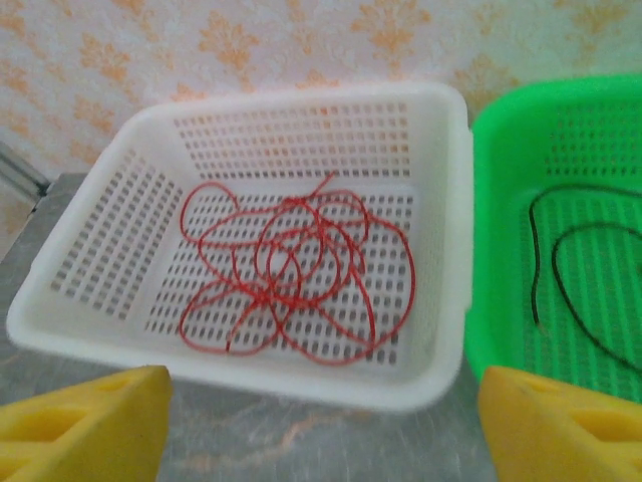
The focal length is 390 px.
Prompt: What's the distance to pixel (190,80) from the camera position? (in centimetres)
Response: 39.0 centimeters.

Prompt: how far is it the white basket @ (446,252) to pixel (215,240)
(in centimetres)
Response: 26.5 centimeters.

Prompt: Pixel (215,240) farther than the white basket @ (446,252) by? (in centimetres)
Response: 17.7 centimeters.

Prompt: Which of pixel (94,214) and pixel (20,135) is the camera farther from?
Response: Pixel (20,135).

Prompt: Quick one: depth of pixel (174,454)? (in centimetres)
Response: 32.5 centimeters.

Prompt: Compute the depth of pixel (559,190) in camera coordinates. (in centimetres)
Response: 35.7 centimeters.

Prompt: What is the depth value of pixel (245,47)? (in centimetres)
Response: 34.5 centimeters.

